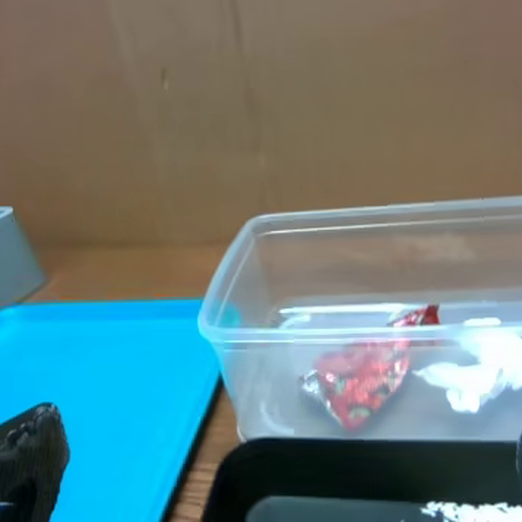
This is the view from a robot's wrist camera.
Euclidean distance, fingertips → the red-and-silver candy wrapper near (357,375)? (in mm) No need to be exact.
approx. 190 mm
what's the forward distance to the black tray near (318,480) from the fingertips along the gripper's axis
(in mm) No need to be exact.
approx. 129 mm
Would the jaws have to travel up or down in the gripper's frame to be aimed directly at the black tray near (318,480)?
down
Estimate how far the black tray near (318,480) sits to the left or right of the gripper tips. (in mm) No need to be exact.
16 mm to the right
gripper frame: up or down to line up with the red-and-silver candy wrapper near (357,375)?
down
